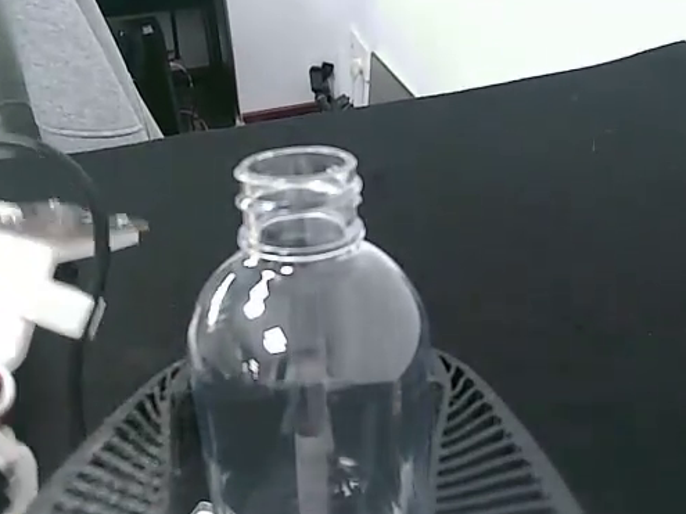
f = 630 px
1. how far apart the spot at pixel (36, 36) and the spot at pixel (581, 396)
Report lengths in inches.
about 21.0 inches
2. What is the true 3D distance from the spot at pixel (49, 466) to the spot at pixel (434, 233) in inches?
about 8.7 inches
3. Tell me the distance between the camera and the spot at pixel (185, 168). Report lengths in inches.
about 16.3 inches
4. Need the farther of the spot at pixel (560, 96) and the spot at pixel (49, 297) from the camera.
the spot at pixel (560, 96)
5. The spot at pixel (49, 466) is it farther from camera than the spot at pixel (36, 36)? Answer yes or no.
no
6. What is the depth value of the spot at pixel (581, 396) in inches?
about 10.7 inches
